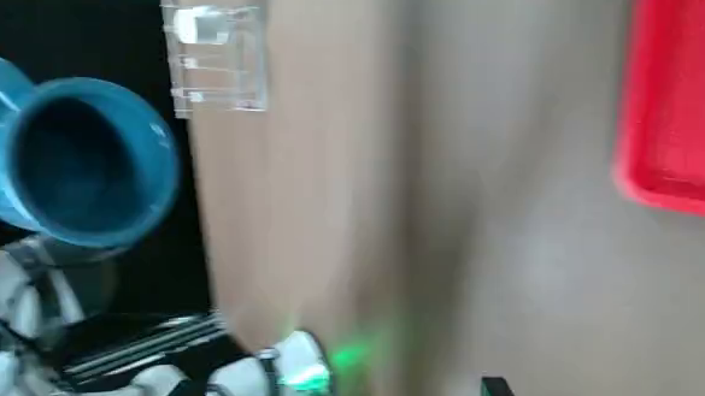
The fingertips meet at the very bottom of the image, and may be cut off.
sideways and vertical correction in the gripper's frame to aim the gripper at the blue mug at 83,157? Left 0.162 meters; up 0.077 meters
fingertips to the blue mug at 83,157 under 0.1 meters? Nope
